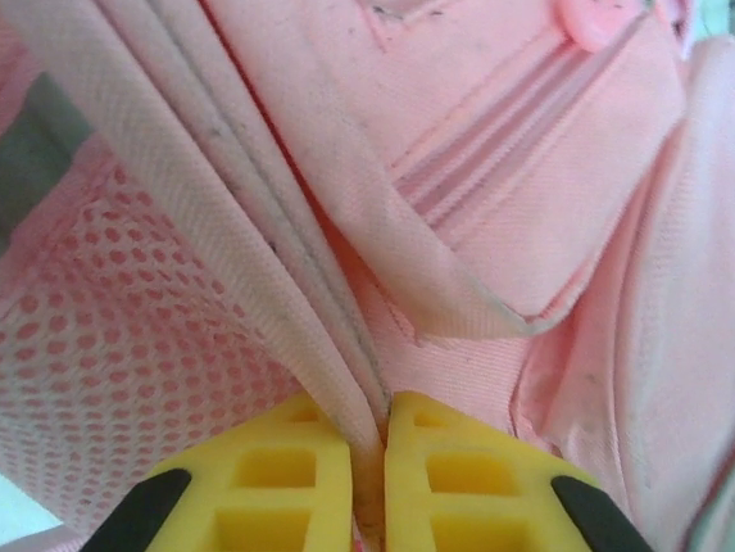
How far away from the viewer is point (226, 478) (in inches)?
2.54

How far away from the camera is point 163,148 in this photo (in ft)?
0.197

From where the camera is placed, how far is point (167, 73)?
0.061 m

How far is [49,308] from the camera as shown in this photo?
0.083m

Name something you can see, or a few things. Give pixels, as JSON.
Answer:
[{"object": "bag", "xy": [497, 190]}, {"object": "mesh pocket", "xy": [125, 331]}]

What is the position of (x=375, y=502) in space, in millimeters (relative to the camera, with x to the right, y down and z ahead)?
(1, 34, 77)

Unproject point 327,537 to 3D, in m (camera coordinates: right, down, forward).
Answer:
(-0.004, 0.028, 0.054)

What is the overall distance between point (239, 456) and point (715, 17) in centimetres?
66.6

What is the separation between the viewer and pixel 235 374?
9.6cm

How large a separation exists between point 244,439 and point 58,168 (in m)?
0.054

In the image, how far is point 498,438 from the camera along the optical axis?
0.244 ft

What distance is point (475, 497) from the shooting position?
0.061 m

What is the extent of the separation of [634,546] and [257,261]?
5.4 centimetres

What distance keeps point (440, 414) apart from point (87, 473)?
0.066 meters

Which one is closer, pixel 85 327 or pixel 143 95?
pixel 143 95

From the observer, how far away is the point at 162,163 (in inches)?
2.39

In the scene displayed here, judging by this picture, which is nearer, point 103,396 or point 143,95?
point 143,95

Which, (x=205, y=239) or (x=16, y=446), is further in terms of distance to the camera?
(x=16, y=446)
